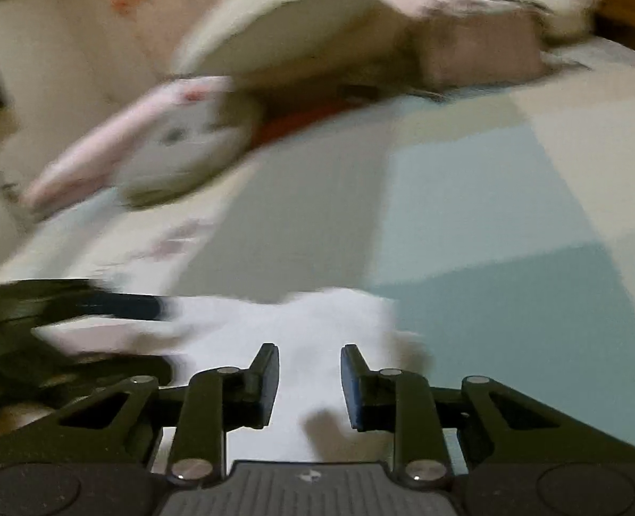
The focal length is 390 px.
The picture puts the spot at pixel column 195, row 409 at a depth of 78 millimeters.
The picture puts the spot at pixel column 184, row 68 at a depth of 624 millimeters.
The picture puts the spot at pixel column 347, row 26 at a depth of 634 millimeters.
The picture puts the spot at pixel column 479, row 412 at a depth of 75 millimeters.
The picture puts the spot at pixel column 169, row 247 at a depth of 511 millimeters.
